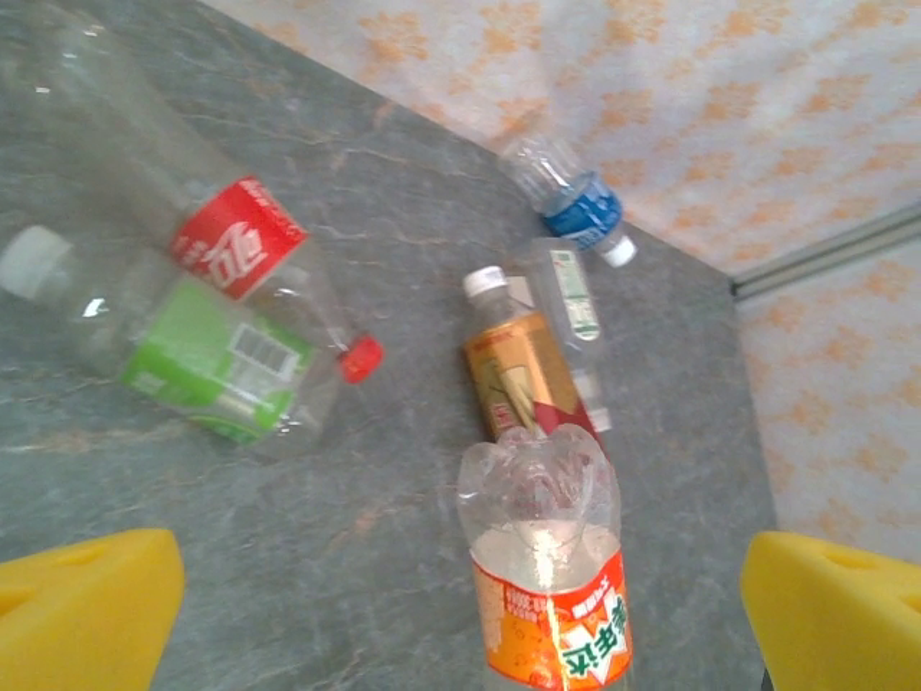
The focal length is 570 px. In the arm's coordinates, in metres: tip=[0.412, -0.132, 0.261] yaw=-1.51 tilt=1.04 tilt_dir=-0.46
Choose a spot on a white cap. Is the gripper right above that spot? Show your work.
White cap: at (30, 258)
Where the gripper would land: (140, 574)
Error right in the image ≈ -0.076 m
Error up in the image ≈ 0.127 m
Image right, in the arm's axes = (cos(yaw), sin(yaw)) = (cos(-1.51), sin(-1.51)) = (0.061, -0.998)
Image up, in the arm's axes = (-sin(yaw), cos(yaw)) = (0.998, 0.061)
Move = error right × image right + error up × image up = -0.076 × (0.061, -0.998) + 0.127 × (0.998, 0.061) = (0.122, 0.084) m
New position = tip + move = (0.412, -0.132) + (0.122, 0.084) = (0.534, -0.048) m
Length of the move = √(0.122² + 0.084²) = 0.148 m
Lined up (within 0.02 m)? 0.148 ≥ 0.02, so no
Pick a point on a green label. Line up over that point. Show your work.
Green label: at (209, 359)
Where the gripper would land: (140, 574)
Error right in the image ≈ 0.001 m
Error up in the image ≈ 0.093 m
Image right, in the arm's axes = (cos(yaw), sin(yaw)) = (cos(-1.51), sin(-1.51)) = (0.061, -0.998)
Image up, in the arm's axes = (-sin(yaw), cos(yaw)) = (0.998, 0.061)
Move = error right × image right + error up × image up = 0.001 × (0.061, -0.998) + 0.093 × (0.998, 0.061) = (0.093, 0.005) m
New position = tip + move = (0.412, -0.132) + (0.093, 0.005) = (0.505, -0.127) m
Length of the move = √(0.093² + 0.005²) = 0.093 m
Already lined up (within 0.02 m)? 0.093 ≥ 0.02, so no
